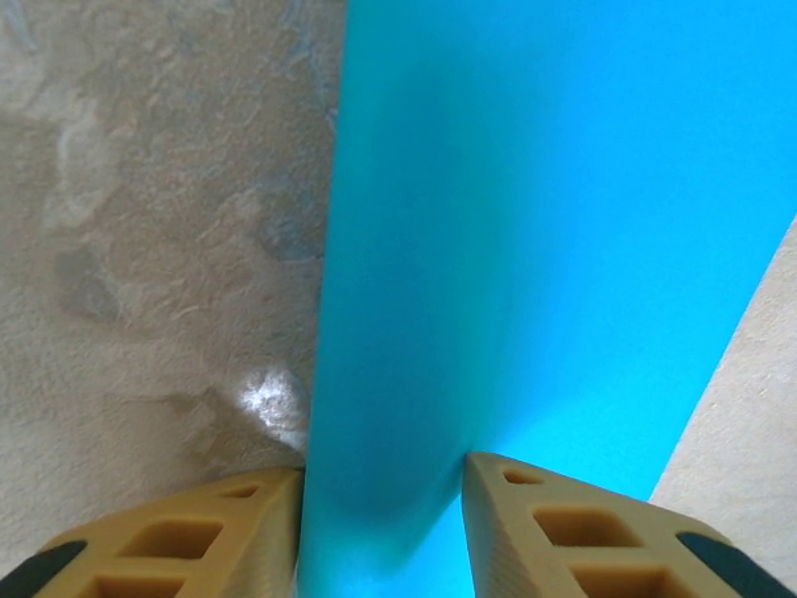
Wrist camera up/down from the gripper's centerline toward the sheet at x=535, y=240: up
the sheet at x=535, y=240 left/right from fingers (millimetres): right by 24
